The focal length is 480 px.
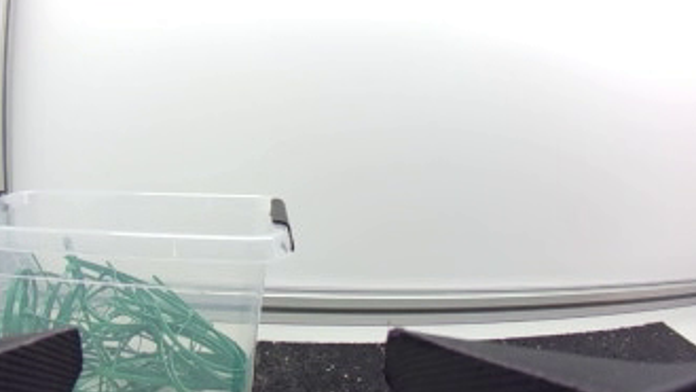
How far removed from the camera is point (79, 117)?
56.0 cm

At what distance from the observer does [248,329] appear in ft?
1.022

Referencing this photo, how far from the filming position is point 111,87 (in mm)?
563

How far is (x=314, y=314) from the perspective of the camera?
1.977ft

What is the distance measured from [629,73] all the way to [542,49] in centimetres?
18.7

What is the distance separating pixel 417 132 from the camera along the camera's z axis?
2.097ft

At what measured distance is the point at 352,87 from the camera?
2.023ft

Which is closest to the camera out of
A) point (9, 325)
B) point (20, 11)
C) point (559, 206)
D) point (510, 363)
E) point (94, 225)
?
point (510, 363)

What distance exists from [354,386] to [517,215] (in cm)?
38.1

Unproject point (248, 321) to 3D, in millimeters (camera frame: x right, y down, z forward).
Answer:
(-65, 84, 310)

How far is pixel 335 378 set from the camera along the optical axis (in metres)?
0.439

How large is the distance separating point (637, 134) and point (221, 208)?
0.681 metres

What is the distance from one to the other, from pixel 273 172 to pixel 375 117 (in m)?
0.152

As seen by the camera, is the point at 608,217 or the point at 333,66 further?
the point at 608,217

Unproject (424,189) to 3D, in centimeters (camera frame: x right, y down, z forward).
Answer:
(10.5, -0.9, 65.1)

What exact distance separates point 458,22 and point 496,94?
112 millimetres

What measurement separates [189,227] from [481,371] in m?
0.420

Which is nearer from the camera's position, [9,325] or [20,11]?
[9,325]

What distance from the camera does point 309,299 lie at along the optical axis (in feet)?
1.970

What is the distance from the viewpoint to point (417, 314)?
24.74 inches

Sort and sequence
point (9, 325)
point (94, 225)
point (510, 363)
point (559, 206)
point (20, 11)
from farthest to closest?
1. point (559, 206)
2. point (20, 11)
3. point (94, 225)
4. point (9, 325)
5. point (510, 363)

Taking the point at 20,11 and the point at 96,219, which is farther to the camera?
the point at 20,11

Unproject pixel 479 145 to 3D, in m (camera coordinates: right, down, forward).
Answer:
(0.186, -0.070, 0.656)
